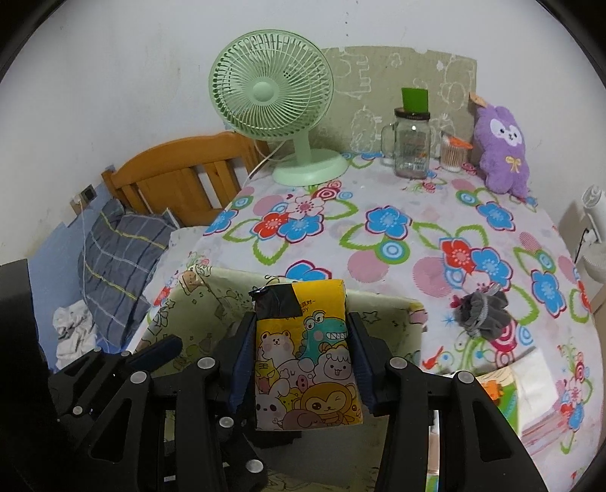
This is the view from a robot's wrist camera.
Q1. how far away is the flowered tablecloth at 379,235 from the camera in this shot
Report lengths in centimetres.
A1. 33.2

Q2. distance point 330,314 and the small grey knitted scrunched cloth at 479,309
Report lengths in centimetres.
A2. 18.2

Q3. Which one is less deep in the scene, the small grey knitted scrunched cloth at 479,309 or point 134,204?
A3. small grey knitted scrunched cloth at 479,309

